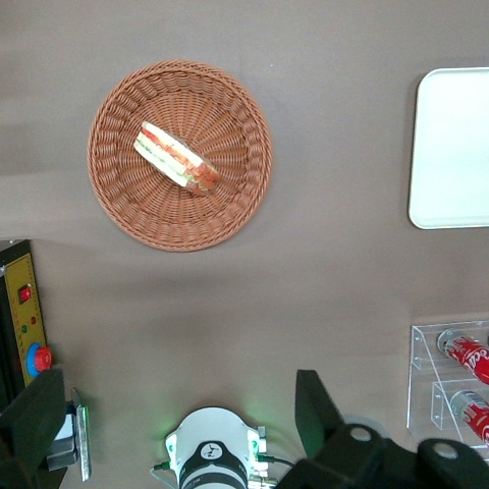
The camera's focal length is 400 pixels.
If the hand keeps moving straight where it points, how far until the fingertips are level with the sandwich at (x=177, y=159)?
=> 430 millimetres
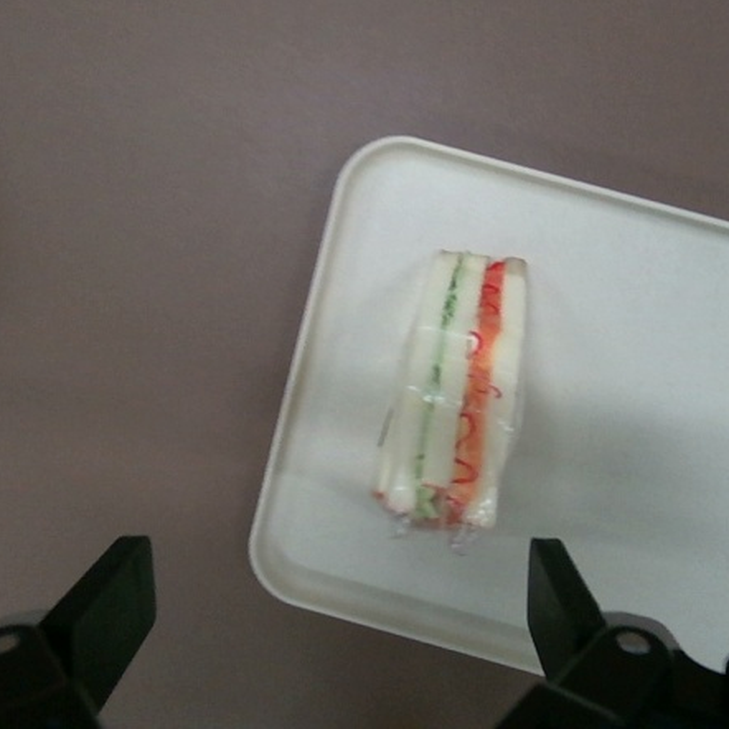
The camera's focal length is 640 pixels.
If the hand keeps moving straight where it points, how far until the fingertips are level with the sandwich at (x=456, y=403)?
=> 116 millimetres
